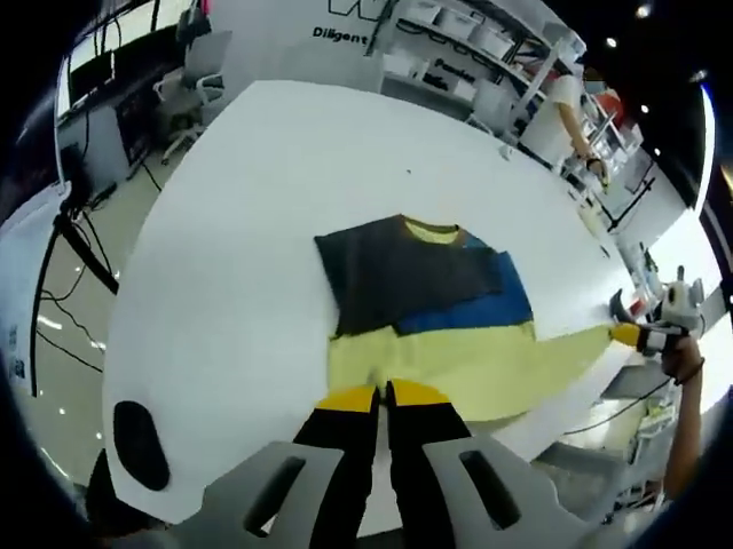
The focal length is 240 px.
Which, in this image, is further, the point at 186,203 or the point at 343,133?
the point at 343,133

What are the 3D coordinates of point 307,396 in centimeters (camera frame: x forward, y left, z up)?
(17.5, 5.2, -10.0)

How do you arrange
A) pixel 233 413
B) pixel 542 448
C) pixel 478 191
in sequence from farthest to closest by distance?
1. pixel 478 191
2. pixel 542 448
3. pixel 233 413

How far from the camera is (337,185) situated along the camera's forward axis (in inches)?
9.93

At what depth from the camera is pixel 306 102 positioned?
0.30m

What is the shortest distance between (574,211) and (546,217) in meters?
0.20

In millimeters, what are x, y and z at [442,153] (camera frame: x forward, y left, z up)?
(321, -107, 180)

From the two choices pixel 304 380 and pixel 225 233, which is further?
pixel 225 233

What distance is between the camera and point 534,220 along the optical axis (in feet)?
1.13

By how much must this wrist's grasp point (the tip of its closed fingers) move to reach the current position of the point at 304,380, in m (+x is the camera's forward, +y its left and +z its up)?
(0.055, 0.052, -0.036)

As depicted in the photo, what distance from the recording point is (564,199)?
434 millimetres

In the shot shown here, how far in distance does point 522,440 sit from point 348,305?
0.25 meters

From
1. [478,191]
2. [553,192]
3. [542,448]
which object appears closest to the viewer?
[542,448]

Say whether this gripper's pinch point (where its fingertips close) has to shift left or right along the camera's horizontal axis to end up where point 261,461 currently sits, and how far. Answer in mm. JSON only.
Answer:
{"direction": "left", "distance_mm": 28}

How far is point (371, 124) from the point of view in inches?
12.11

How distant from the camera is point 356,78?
369mm

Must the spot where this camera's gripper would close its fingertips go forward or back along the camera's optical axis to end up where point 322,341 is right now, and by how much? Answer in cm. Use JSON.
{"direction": "forward", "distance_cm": 7.0}

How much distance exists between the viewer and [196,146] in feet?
0.73

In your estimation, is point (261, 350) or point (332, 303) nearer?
point (261, 350)

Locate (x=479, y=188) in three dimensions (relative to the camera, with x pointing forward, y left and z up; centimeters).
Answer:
(31.8, -16.0, 12.7)

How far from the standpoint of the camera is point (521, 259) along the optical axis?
29.5cm

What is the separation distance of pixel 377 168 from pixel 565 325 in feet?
1.19

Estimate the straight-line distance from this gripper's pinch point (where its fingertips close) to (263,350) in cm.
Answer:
10.2

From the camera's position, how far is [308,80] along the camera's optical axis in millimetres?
341

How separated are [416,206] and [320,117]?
0.634 feet

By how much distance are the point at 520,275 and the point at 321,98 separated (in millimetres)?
398

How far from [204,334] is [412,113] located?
435mm
